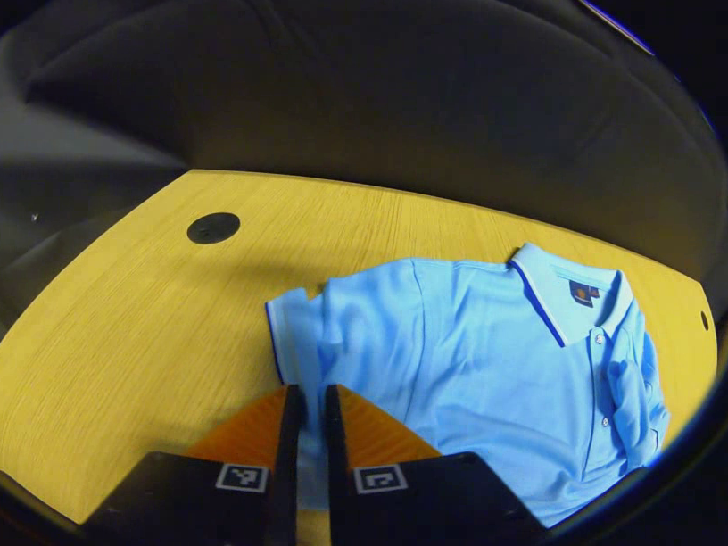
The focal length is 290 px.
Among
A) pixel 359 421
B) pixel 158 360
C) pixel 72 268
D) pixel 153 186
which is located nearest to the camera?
pixel 359 421

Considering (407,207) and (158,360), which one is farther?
(407,207)

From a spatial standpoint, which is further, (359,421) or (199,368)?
(199,368)

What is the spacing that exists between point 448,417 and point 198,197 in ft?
1.072

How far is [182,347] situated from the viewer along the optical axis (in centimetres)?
14.8

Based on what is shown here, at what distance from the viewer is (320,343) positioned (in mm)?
166

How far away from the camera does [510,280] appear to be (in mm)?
211

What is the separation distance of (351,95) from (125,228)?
0.280 metres

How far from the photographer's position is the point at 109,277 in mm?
174

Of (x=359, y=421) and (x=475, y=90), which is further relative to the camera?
(x=475, y=90)

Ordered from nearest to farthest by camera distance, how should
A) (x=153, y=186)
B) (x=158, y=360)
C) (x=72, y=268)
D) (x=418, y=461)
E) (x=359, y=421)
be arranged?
(x=418, y=461) < (x=359, y=421) < (x=158, y=360) < (x=72, y=268) < (x=153, y=186)

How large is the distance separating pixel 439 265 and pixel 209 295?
0.562 feet

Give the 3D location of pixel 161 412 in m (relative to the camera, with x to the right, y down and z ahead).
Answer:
(-0.113, 0.096, 0.117)

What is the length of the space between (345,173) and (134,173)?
0.287 metres

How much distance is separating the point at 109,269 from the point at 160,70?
234 millimetres

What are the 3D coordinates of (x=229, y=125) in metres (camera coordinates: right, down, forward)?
(-0.134, -0.177, 0.237)

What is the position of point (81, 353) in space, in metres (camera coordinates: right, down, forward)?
(-0.198, 0.071, 0.120)

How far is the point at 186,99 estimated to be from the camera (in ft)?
0.646

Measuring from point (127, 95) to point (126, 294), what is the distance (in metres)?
0.260

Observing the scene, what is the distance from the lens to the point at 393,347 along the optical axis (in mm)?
166

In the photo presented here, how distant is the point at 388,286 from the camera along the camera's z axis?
7.44 inches

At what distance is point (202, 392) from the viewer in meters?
0.133

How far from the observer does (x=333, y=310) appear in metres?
0.178
